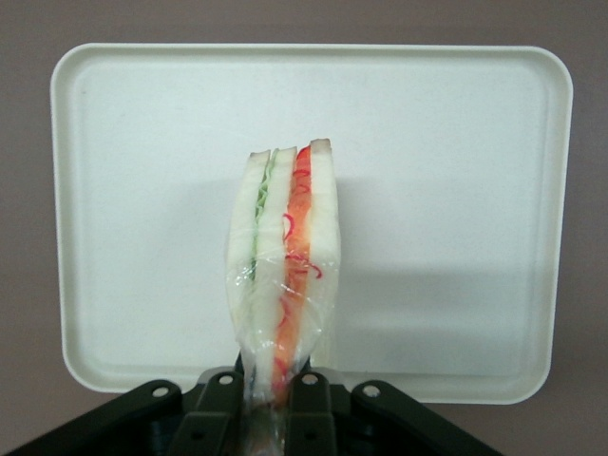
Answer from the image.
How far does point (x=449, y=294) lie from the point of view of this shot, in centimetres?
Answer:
about 28.4 centimetres
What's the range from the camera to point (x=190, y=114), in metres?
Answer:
about 0.277 metres
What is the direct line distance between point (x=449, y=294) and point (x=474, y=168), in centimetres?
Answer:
about 9.8 centimetres
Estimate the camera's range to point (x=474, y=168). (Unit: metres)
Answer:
about 0.274 metres
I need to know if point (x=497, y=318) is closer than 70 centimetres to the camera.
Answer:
yes
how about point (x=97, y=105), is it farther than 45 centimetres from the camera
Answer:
no
